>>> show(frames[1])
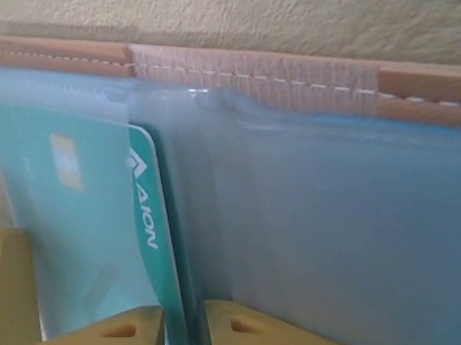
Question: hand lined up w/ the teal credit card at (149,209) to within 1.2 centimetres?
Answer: no

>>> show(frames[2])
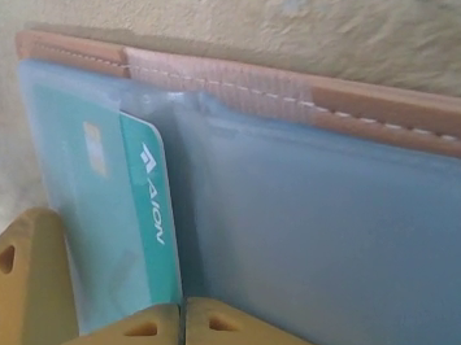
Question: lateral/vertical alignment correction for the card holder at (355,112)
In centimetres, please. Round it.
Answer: 2 centimetres to the right; 5 centimetres up

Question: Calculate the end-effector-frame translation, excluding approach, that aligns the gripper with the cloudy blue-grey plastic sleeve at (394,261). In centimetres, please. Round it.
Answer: 3 centimetres to the right; 3 centimetres up

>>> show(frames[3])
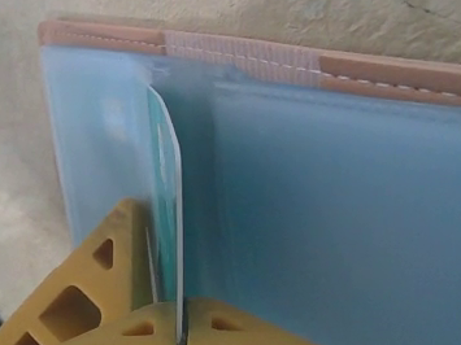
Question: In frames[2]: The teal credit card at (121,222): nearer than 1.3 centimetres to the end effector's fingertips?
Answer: no

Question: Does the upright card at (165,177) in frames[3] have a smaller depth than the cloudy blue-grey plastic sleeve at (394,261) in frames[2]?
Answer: no

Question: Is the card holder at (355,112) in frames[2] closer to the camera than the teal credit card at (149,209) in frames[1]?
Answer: yes

